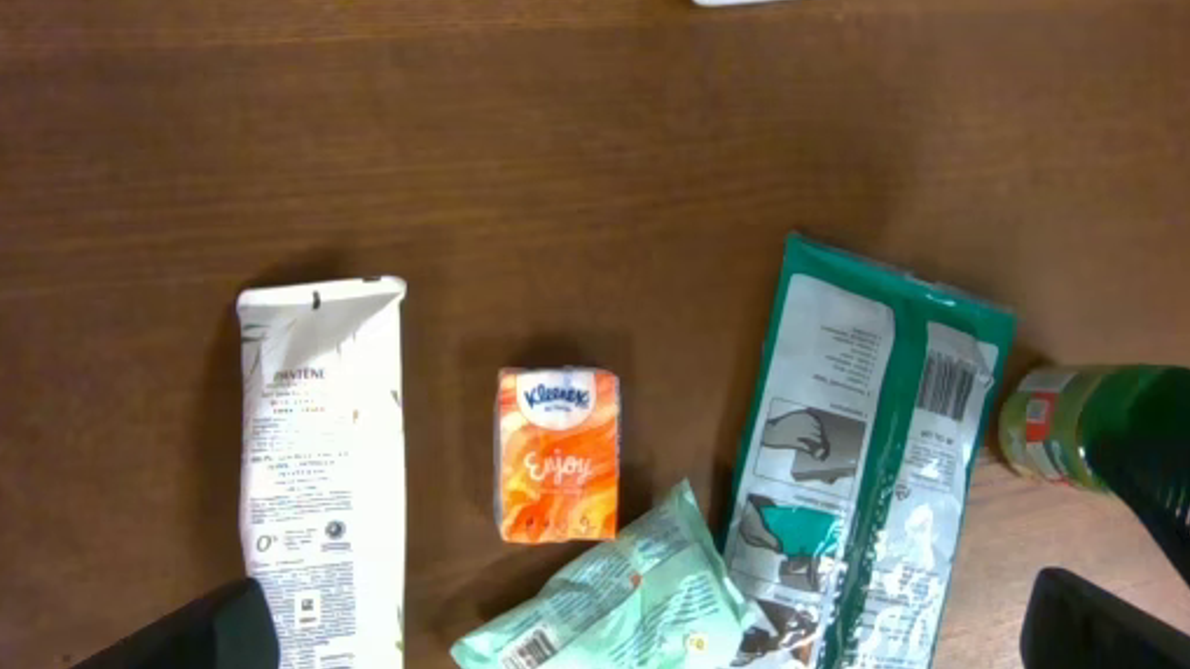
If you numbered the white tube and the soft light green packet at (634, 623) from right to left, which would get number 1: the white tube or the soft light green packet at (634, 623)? the soft light green packet
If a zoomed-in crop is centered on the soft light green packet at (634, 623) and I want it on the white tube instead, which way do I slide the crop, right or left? left
